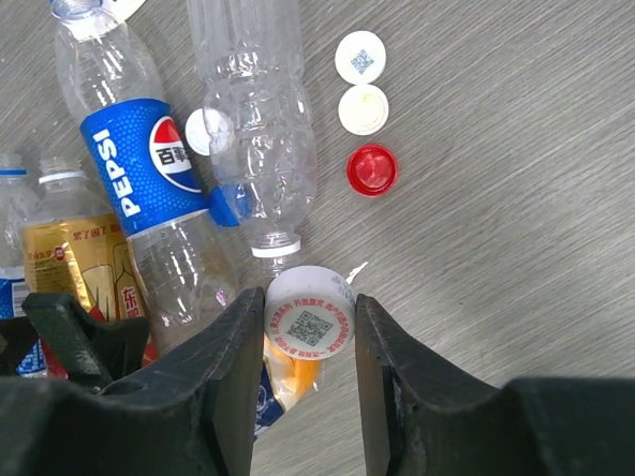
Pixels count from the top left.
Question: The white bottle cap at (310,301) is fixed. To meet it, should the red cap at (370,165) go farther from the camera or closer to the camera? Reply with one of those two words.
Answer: Closer

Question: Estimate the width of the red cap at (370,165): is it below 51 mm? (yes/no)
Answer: Yes

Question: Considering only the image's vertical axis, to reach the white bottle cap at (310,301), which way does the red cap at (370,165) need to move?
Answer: Down

